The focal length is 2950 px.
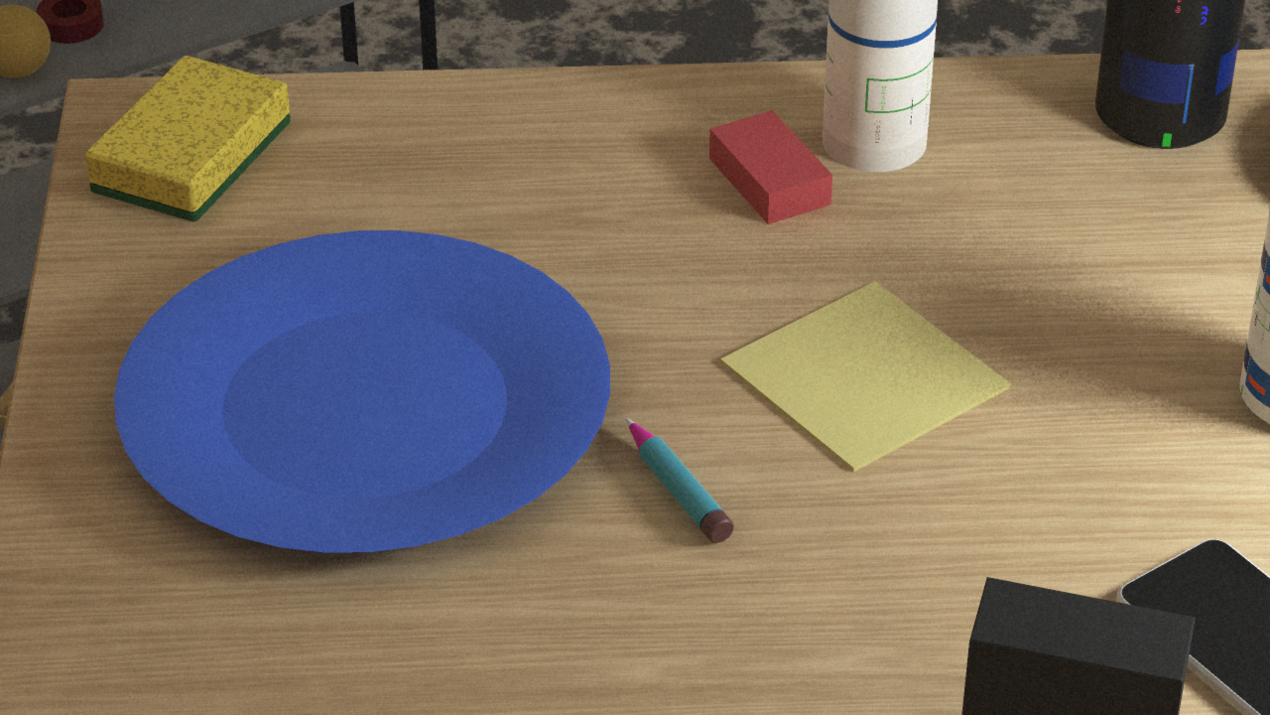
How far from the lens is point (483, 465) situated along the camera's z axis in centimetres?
148.6

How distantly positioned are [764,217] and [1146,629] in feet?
1.456

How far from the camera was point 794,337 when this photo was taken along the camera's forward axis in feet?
5.149

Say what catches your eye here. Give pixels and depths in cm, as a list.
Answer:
- sponge (189, 138): 166.5 cm
- plate (362, 391): 153.4 cm

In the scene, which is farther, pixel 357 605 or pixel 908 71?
pixel 908 71

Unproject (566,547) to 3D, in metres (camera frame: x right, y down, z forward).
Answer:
(-0.034, 0.093, 1.450)

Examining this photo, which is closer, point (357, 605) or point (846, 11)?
point (357, 605)

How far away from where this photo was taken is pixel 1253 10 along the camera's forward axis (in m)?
3.494

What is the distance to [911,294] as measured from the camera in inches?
63.06

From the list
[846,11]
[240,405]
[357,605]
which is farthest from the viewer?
[846,11]

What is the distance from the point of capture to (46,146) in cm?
328.8

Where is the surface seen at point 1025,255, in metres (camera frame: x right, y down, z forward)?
(0.215, -0.056, 1.628)

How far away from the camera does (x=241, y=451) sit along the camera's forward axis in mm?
1499

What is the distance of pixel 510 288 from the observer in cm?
158.3

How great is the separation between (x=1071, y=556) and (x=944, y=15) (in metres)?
2.108

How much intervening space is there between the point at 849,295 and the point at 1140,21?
0.766 feet

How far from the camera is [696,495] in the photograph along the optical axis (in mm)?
1458

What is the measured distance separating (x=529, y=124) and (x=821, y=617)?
432 mm
